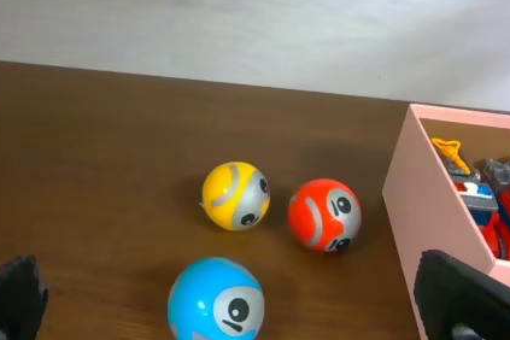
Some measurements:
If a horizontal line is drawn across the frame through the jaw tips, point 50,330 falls below it.
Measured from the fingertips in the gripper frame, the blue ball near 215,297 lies 10 mm left, 106 mm down and 86 mm forward.
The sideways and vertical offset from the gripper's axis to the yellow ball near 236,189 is 2 mm right and 108 mm down.
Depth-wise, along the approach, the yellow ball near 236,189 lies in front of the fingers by 196 mm.
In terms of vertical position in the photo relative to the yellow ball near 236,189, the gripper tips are further down.
